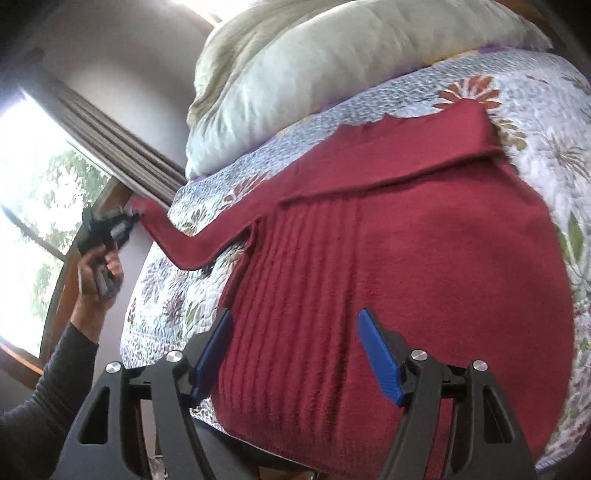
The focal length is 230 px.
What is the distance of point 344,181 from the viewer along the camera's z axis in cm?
36.1

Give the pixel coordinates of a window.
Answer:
(26, 192)

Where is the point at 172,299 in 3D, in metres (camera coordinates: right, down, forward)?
(-0.309, 0.120, 0.508)

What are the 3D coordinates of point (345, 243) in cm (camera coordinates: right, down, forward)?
(6.6, -1.1, 28.8)

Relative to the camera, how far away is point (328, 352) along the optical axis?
0.226 meters

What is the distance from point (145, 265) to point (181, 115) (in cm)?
157.9

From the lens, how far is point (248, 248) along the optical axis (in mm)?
406

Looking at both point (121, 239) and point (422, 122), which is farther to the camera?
point (121, 239)

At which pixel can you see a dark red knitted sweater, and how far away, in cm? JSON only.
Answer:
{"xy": [406, 251], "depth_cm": 22.5}

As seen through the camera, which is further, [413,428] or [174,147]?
[174,147]

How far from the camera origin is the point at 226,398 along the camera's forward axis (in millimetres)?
280

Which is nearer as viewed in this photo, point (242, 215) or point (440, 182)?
point (440, 182)

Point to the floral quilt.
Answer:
[546, 122]

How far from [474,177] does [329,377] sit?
28.1cm

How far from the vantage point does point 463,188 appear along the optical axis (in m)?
0.203

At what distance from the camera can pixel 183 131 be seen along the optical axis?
1574 millimetres

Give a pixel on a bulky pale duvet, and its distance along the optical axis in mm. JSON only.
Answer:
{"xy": [332, 59], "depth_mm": 447}

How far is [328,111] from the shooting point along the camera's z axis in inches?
22.27

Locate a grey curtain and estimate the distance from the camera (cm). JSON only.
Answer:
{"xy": [122, 147], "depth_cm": 102.9}

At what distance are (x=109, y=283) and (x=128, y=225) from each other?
0.149m

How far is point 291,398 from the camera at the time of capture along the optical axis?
219 mm

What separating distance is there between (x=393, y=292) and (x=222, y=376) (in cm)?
27.1
